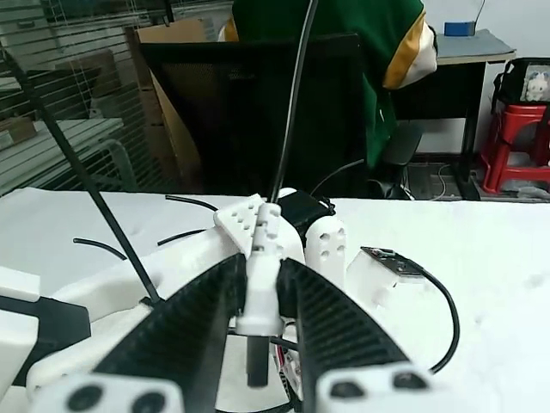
The scene depth at the point at (528, 40) is 1.50 m.
Comparing the point at (441, 106) with the point at (519, 379), the nearer to the camera is the point at (519, 379).
When the point at (137, 345) and the point at (504, 218) are compared by distance to the camera, the closer is the point at (137, 345).
The range from the camera to the point at (512, 88) is 1.36 m.
In this image, the depth of the point at (506, 52) is roughly 1.25 m.
